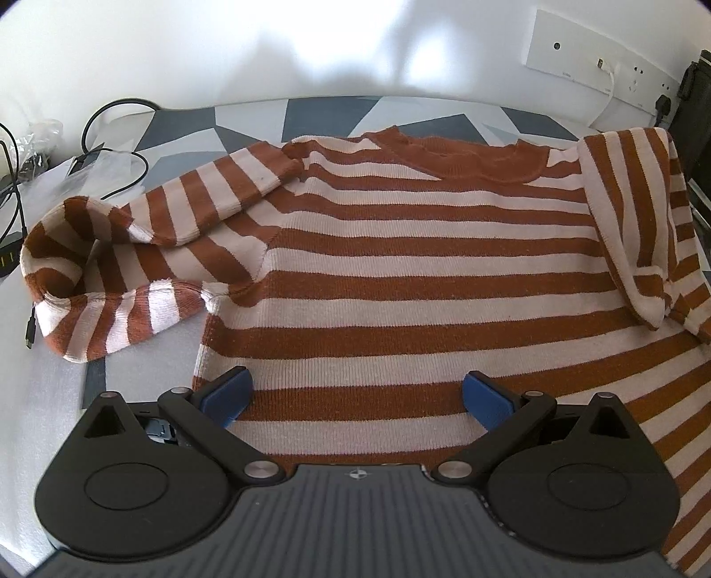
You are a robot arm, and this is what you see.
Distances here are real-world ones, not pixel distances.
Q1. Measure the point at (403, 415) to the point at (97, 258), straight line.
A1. 24.0 cm

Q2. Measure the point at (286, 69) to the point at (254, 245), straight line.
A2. 26.9 cm

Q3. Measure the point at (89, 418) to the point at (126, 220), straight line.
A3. 14.3 cm

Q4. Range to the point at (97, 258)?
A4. 19.5 cm

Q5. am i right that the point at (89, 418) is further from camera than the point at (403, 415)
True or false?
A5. false

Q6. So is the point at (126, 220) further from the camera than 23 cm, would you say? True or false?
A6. false

